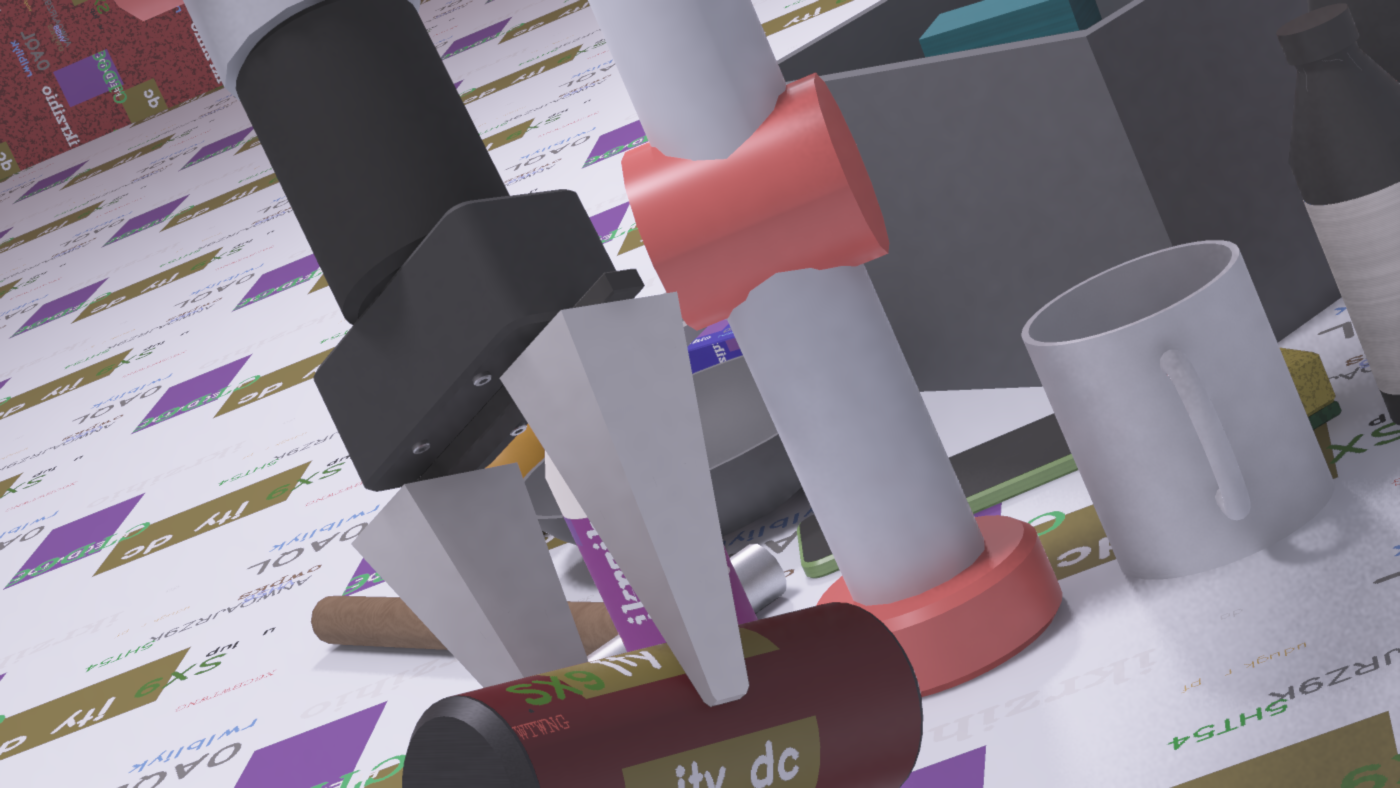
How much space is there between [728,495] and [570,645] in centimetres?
71.7

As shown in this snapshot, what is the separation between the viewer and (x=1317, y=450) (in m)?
1.37

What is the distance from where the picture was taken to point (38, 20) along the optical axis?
4.38 meters

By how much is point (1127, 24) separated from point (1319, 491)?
10.72 inches

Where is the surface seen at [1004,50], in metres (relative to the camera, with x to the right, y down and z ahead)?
(0.138, -0.156, 1.568)

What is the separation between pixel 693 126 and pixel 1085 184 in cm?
31.3

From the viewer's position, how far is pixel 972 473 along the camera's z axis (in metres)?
1.56

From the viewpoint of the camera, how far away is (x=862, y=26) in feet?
5.95

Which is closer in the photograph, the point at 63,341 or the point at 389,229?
the point at 389,229

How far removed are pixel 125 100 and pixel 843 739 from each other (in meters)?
3.64

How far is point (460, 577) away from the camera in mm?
896

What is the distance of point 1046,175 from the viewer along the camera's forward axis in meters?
1.59

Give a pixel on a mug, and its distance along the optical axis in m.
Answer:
(1179, 410), 1.330 m

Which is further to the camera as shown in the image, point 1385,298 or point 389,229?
point 1385,298

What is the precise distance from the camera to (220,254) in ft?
10.22

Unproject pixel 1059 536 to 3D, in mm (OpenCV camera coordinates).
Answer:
(152, 60, 1459)

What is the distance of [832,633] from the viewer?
0.88m

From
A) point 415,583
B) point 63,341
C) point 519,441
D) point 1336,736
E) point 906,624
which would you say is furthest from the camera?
point 63,341
